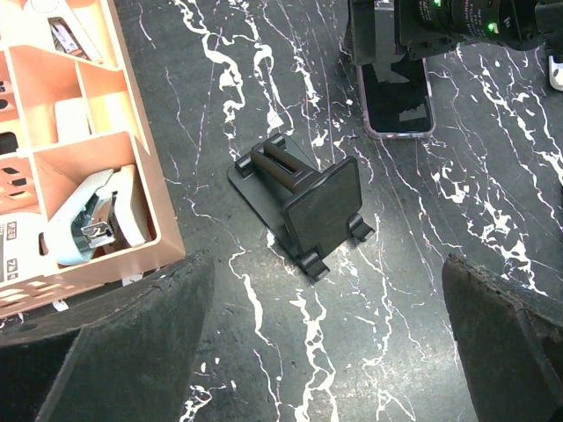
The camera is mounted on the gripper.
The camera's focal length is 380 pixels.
<question>Should a rope on the stapler near <91, 220> be pulled leftwards to centre it in the frame?</question>
<answer>no</answer>
<question>Is the left half of the image free of the stapler near <91, 220>?</question>
<answer>no</answer>
